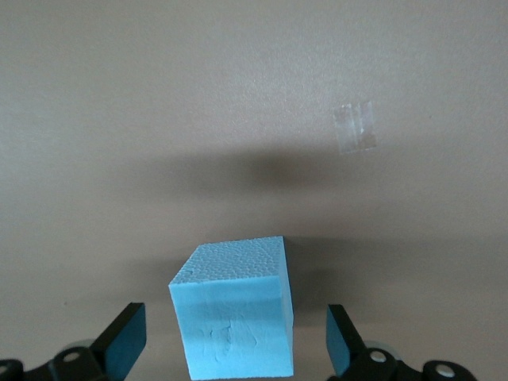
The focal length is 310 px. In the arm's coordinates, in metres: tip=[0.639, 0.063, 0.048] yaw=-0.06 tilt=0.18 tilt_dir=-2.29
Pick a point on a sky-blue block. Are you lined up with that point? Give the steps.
Sky-blue block: pixel (230, 291)
Spot straight below the gripper: (237, 310)
Offset right in the image ≈ 0.000 m
Offset up in the image ≈ 0.018 m
Image right, in the arm's axes = (cos(yaw), sin(yaw)) = (cos(-0.06), sin(-0.06)) = (0.998, -0.060)
Image up, in the arm's axes = (-sin(yaw), cos(yaw)) = (0.060, 0.998)
Move = offset right × image right + offset up × image up = 0.000 × (0.998, -0.060) + 0.018 × (0.060, 0.998) = (0.001, 0.018) m
New position = tip + move = (0.639, 0.063) + (0.001, 0.018) = (0.640, 0.081) m
Length of the move = √(0.001² + 0.018²) = 0.018 m
Lined up (within 0.02 m)? 0.018 < 0.02, so yes
